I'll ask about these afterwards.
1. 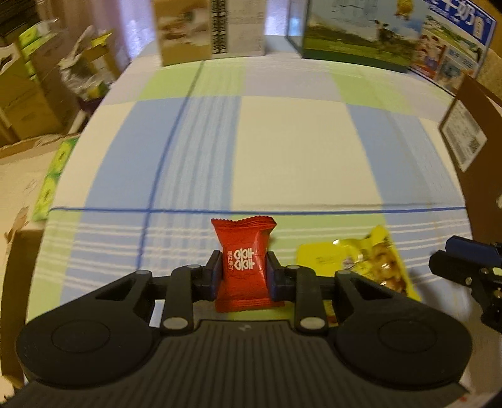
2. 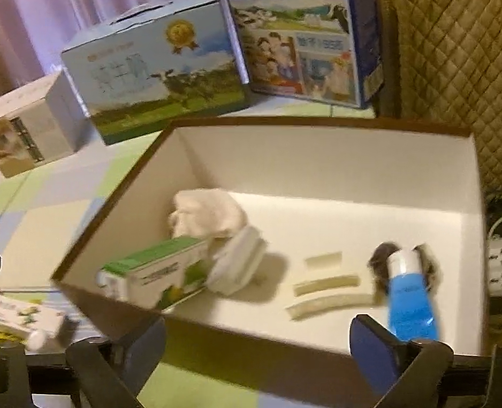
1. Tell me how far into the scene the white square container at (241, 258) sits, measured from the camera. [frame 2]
~0.373 meters
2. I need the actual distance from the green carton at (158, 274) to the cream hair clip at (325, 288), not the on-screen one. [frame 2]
~0.155 meters
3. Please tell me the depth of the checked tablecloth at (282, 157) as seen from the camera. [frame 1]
~0.231 meters
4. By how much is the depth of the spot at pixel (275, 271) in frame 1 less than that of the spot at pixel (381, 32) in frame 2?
0.479 meters
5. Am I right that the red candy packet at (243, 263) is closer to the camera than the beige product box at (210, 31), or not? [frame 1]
yes
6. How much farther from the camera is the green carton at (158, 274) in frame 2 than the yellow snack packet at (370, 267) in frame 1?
0.198 meters
